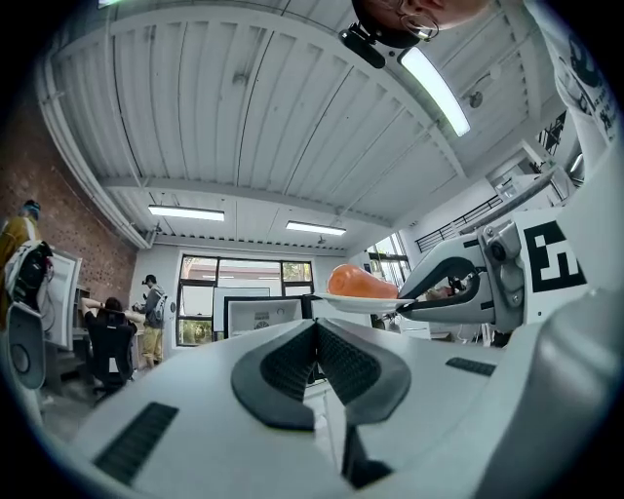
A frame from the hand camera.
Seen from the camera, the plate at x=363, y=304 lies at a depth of 12 cm.
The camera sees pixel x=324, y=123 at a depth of 130 cm.
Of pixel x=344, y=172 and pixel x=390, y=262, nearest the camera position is pixel x=344, y=172.
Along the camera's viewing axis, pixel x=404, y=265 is 698 cm out.
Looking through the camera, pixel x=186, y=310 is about 273 cm away.
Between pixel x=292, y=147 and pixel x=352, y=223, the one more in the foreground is pixel x=292, y=147.
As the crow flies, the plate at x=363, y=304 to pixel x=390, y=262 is 733 cm.
